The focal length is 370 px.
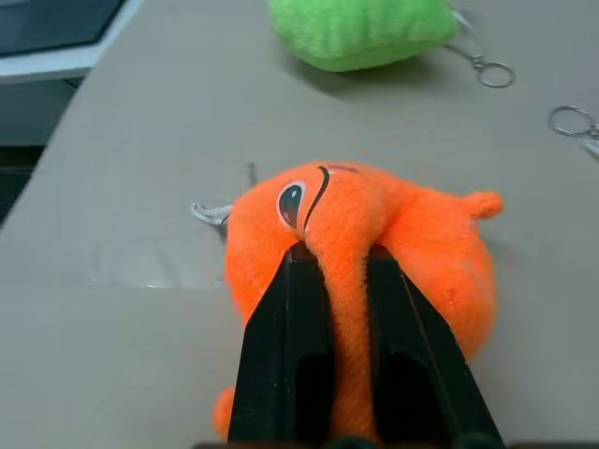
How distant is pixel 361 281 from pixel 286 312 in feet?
0.063

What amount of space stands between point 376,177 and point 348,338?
0.174 ft

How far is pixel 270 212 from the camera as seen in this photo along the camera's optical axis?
105 millimetres

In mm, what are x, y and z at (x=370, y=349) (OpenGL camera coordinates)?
(13, -23, -68)

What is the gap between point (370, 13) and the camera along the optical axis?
0.539 feet

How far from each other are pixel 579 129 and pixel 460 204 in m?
0.094

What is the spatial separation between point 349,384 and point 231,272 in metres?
0.053

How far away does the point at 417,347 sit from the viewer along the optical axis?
60mm

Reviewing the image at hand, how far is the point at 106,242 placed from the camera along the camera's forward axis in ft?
0.588

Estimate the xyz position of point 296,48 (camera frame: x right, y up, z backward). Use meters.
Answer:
(-0.002, 0.094, -0.193)

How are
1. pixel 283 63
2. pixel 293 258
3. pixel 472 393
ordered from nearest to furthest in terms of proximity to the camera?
pixel 472 393 → pixel 293 258 → pixel 283 63

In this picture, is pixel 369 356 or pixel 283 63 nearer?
pixel 369 356

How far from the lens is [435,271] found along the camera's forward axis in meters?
0.091

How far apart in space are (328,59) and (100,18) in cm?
43.9

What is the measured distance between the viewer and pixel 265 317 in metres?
0.067

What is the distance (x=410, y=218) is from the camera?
104mm

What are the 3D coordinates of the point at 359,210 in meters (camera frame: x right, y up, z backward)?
(0.014, 0.004, -0.088)

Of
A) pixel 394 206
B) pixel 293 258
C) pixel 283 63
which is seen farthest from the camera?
pixel 283 63

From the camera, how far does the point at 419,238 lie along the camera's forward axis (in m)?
0.100

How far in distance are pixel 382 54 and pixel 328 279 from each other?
5.69 inches

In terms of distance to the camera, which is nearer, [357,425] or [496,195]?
[357,425]

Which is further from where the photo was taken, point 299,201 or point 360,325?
point 299,201

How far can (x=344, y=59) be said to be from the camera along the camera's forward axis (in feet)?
0.597
